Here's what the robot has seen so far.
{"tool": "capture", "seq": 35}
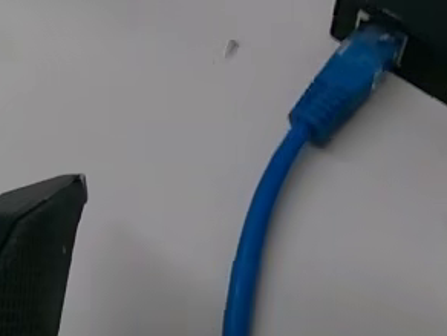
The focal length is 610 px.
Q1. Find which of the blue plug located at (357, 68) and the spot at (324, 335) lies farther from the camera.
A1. blue plug located at (357, 68)

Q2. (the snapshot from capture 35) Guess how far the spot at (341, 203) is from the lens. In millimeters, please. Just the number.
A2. 136

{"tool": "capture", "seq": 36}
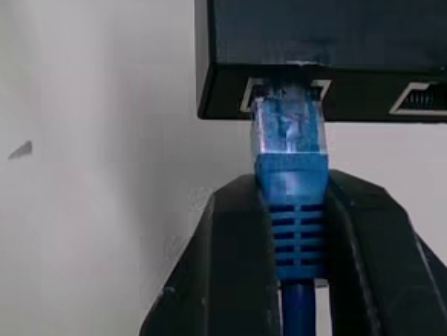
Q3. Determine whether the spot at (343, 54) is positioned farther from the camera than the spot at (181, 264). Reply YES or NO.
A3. YES

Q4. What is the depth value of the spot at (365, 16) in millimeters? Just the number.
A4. 99

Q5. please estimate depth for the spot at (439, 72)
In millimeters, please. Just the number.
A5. 98

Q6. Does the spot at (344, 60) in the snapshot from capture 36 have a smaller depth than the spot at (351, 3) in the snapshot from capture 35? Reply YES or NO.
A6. YES

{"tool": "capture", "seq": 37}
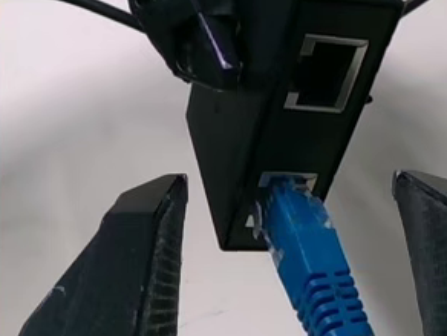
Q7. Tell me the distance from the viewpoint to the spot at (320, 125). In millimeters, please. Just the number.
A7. 110

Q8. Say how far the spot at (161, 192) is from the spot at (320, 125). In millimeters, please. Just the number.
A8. 34

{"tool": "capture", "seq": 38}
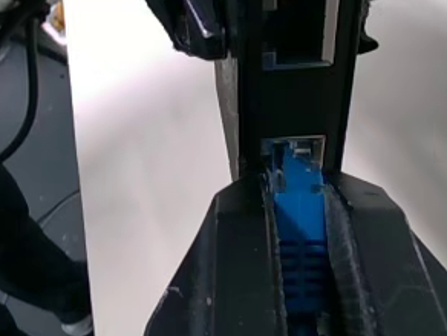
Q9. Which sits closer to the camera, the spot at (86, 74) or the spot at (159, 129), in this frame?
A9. spot at (159, 129)

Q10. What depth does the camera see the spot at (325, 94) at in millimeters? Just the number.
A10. 94

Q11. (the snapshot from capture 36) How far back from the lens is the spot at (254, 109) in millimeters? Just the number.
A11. 98

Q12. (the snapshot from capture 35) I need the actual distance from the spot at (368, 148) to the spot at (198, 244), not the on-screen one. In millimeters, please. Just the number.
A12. 47

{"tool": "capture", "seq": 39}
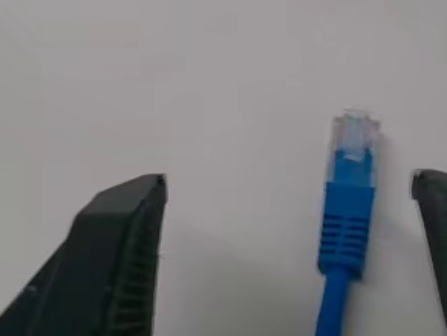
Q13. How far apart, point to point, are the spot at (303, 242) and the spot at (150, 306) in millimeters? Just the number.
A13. 59

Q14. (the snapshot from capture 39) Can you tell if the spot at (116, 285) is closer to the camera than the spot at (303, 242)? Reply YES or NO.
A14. YES

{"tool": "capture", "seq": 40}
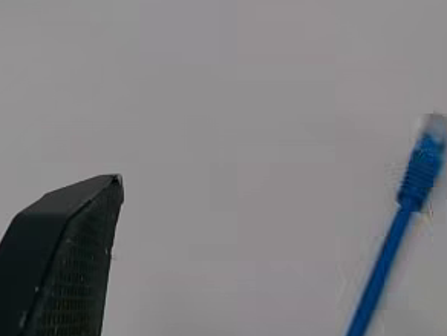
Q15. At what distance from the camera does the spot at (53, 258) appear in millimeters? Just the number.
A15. 71

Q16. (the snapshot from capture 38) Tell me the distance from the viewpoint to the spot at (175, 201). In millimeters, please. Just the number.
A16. 307

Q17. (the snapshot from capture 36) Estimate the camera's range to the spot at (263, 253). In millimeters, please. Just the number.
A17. 70

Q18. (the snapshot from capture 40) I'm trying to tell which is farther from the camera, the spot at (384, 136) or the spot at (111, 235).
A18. spot at (384, 136)

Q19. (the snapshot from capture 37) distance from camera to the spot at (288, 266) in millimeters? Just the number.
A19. 109

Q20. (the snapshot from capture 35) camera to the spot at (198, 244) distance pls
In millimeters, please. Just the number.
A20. 130

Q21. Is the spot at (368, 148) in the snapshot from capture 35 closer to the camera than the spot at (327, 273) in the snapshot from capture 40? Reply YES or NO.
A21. YES

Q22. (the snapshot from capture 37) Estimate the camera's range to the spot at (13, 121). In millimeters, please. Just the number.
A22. 382

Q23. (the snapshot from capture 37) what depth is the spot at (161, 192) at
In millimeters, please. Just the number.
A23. 92

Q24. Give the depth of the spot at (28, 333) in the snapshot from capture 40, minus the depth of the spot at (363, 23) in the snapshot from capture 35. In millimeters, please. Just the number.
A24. -87

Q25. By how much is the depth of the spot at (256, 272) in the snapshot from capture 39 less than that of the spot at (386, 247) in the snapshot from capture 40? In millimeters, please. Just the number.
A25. 71

